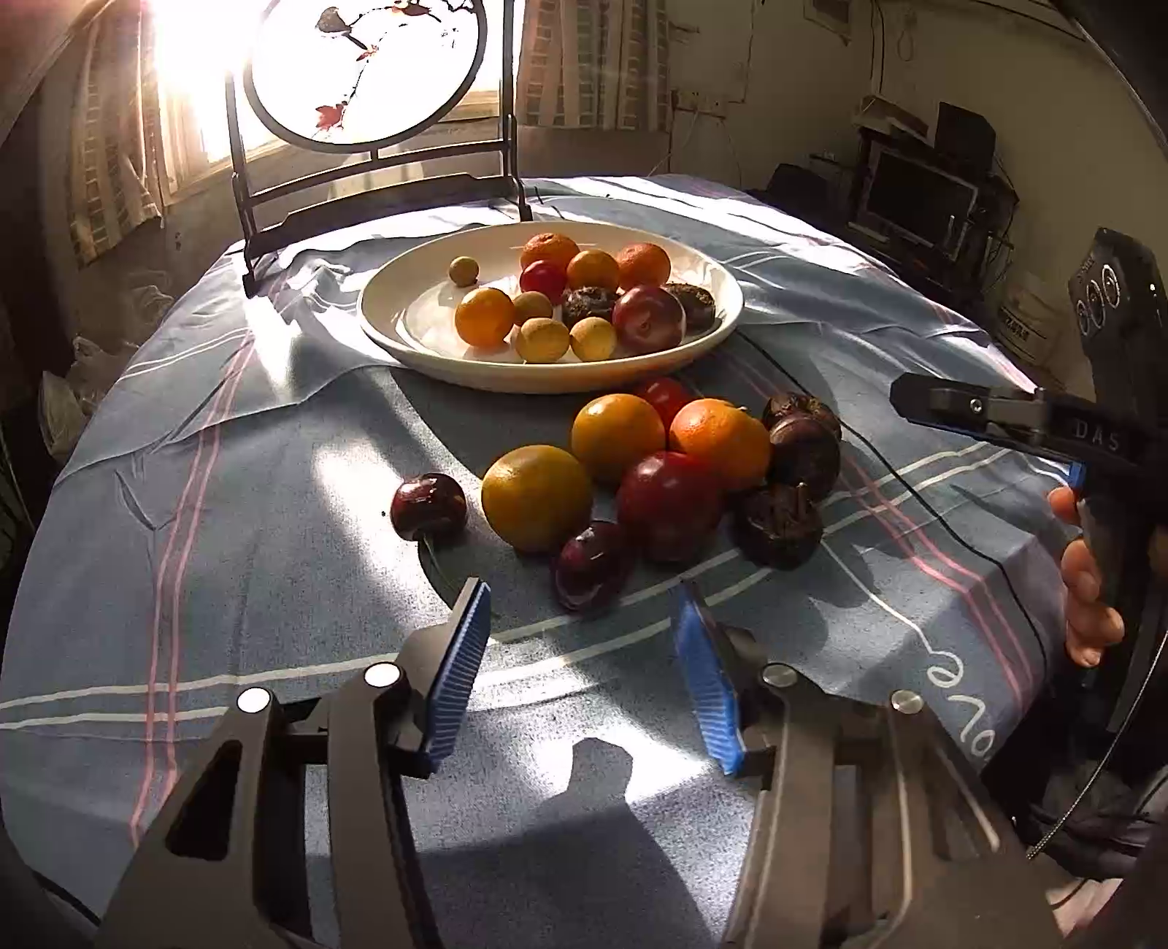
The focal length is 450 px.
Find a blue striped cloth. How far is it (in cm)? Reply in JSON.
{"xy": [220, 468], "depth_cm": 18.8}
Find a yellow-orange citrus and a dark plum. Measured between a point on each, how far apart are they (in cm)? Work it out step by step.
Yellow-orange citrus: at (537, 497), depth ≈ 14.6 cm
Dark plum: at (428, 506), depth ≈ 15.1 cm
Gap in the image plane ≈ 3.9 cm
Depth gap = 15.1 − 14.6 = 0.5 cm
Straight-line distance = √(gap in the image plane² + depth gap²) = √(3.9² + 0.5²) = 3.9 cm
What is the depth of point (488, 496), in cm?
14.9
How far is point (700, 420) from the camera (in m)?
0.168
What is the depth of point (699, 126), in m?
1.053
